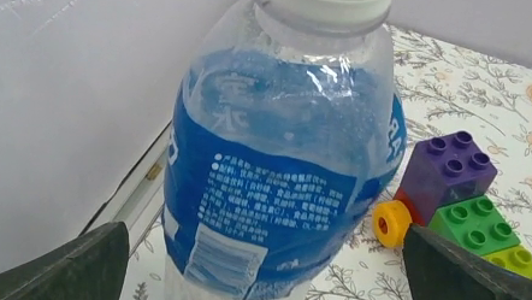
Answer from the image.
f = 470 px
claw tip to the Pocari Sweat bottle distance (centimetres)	5
